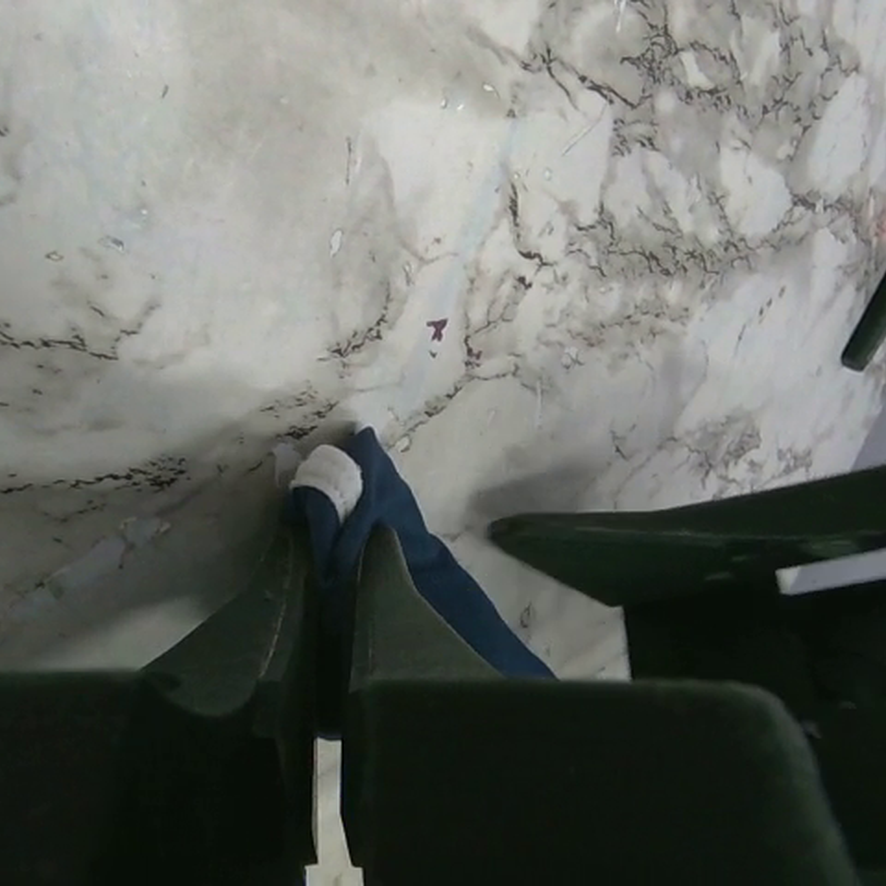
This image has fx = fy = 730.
fingertip plane to the navy cloth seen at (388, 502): 11 mm
the navy cloth horizontal offset from tool tip: right 10 mm
